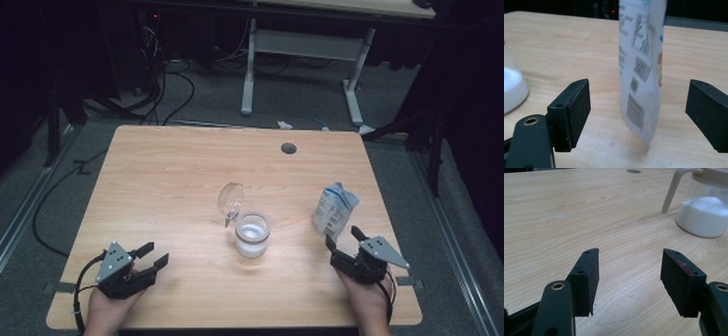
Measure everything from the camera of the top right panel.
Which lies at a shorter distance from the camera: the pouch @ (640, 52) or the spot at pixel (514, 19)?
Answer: pouch @ (640, 52)
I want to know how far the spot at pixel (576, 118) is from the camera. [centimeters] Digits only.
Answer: 8.0
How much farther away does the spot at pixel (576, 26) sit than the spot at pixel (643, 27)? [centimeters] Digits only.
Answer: 34.8
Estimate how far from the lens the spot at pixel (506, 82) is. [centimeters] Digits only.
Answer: 18.7
